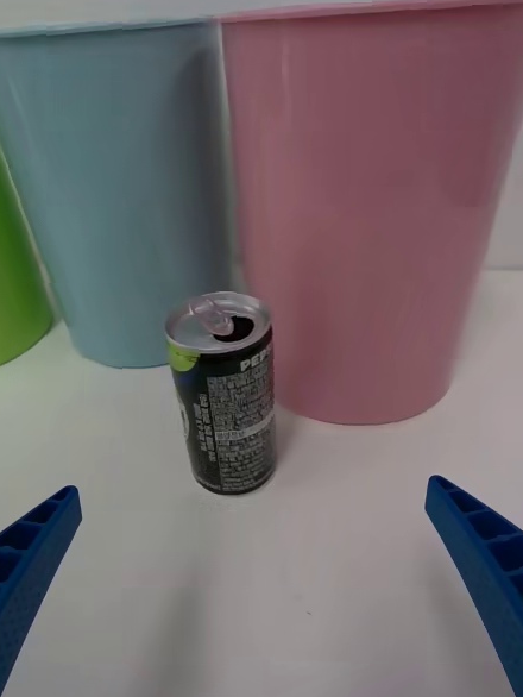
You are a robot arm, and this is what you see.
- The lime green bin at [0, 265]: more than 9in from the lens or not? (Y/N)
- Y
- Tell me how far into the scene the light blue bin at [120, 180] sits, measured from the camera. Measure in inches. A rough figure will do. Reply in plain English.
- The picture puts the light blue bin at [120, 180] at a depth of 11in.
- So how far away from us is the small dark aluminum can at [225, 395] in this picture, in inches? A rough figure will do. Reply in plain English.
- In this image, the depth of the small dark aluminum can at [225, 395] is roughly 9in.
